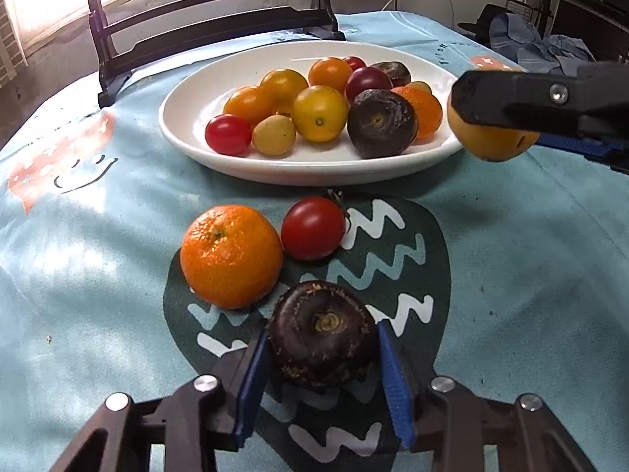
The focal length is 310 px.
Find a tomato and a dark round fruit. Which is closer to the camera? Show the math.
Tomato: pixel (314, 227), depth: about 13.6 cm
Dark round fruit: pixel (323, 336), depth: about 10.7 cm
Comparison: 10.7 < 13.6
Closer to the camera: dark round fruit
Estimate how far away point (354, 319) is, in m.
0.113
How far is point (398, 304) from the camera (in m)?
0.136
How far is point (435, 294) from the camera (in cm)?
13.9
